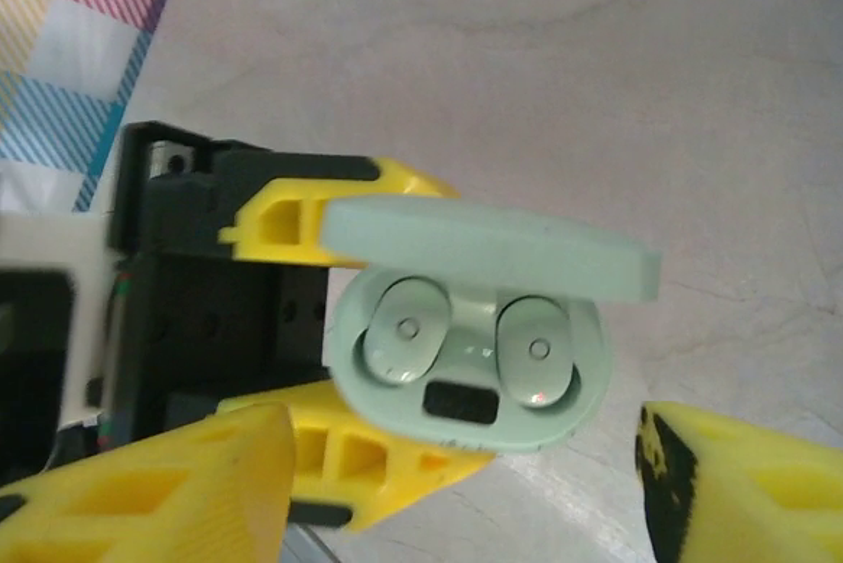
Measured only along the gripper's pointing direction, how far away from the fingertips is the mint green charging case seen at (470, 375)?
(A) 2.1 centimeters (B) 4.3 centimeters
(A) 2.1 centimeters
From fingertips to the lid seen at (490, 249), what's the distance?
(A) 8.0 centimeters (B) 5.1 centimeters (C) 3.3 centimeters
(C) 3.3 centimeters
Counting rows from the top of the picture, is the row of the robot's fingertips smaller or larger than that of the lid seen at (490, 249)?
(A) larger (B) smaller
(A) larger
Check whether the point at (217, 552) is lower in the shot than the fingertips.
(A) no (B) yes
(B) yes
